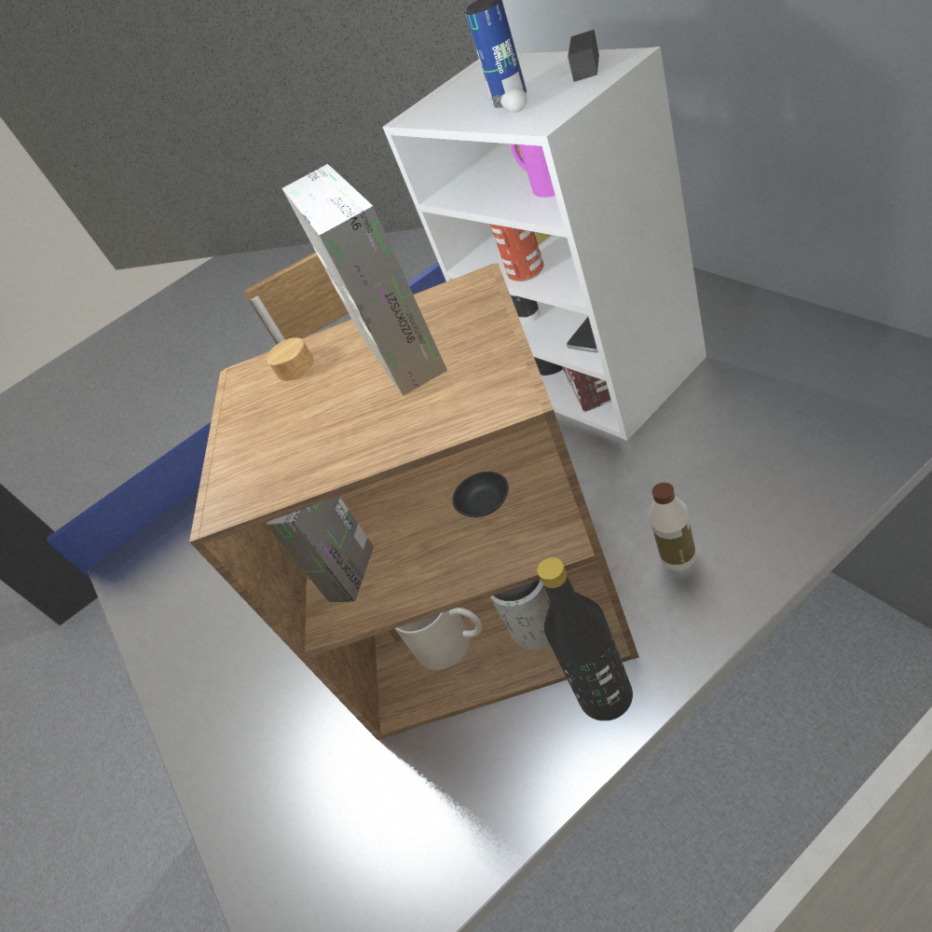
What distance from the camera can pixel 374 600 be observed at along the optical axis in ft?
3.15

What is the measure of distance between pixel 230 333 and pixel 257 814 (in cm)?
348.0

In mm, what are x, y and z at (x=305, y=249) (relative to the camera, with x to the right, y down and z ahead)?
(-998, -1345, 4626)

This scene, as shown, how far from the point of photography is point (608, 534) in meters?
1.22

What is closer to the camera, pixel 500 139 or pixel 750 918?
pixel 750 918

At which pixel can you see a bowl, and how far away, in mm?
(480, 494), 1023 mm

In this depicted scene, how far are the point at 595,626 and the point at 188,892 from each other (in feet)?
5.55

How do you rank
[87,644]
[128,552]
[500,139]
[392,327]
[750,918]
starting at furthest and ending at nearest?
[87,644], [128,552], [500,139], [392,327], [750,918]

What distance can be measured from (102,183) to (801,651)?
5.00m

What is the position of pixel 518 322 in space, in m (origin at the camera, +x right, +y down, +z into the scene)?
(0.061, -0.165, 0.858)

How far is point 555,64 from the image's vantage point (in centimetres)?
115.4

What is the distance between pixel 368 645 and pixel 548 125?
80.8 cm

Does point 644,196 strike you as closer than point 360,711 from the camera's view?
No

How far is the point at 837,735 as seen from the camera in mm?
1709

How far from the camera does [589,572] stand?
1.17m

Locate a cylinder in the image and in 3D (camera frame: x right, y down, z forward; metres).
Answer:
[290,359], at (-0.217, -0.132, 0.921)

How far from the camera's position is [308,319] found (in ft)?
8.31

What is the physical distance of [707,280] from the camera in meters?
1.60

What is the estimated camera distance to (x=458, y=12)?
3323 millimetres
